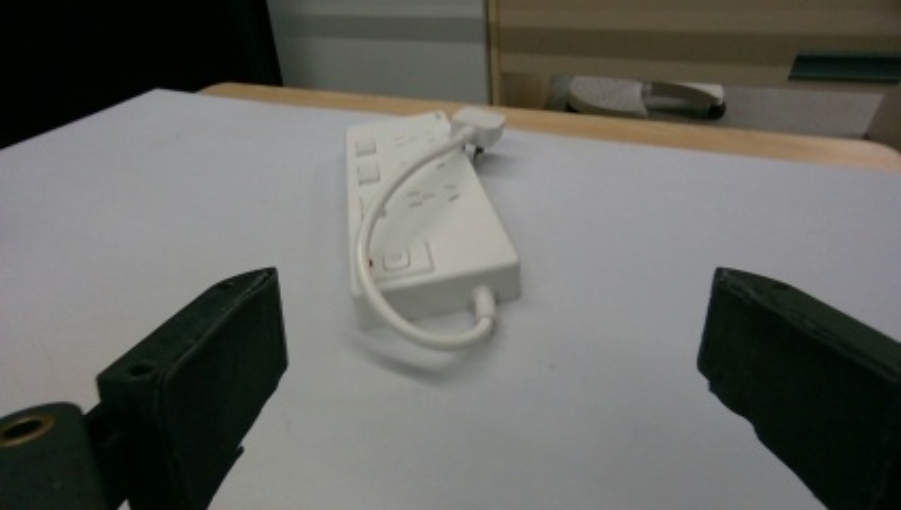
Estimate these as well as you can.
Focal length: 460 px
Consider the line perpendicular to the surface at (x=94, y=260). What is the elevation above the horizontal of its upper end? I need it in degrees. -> 90
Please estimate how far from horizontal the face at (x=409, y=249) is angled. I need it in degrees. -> 2
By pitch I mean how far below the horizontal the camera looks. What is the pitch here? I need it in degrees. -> 38
